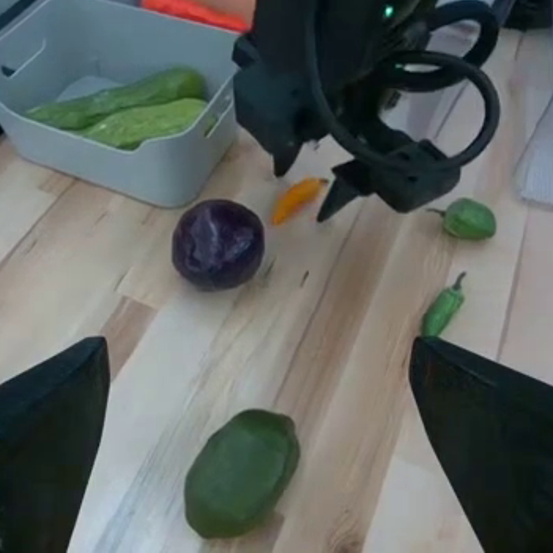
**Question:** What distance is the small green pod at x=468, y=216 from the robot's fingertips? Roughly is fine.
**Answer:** 33 cm

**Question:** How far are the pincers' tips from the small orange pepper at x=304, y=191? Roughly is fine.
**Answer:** 32 cm

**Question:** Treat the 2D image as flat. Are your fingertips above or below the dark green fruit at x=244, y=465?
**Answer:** above

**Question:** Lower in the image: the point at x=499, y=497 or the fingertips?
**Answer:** the point at x=499, y=497

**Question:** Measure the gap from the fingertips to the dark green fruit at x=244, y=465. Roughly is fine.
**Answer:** 17 cm

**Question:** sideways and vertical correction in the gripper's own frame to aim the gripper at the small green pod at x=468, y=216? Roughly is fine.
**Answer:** right: 18 cm, then down: 3 cm

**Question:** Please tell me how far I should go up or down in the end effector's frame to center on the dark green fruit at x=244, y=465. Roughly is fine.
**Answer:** down: 13 cm

